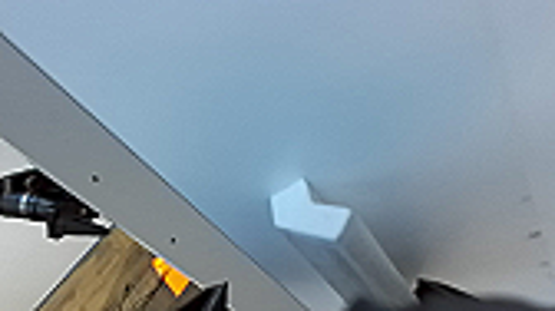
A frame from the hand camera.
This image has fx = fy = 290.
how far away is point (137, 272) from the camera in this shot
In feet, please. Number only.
7.2
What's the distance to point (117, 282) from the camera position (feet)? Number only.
7.4
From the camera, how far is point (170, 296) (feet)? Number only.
5.9
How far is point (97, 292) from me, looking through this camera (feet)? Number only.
7.7
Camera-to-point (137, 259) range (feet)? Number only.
7.7
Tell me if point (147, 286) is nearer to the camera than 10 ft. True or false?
True.
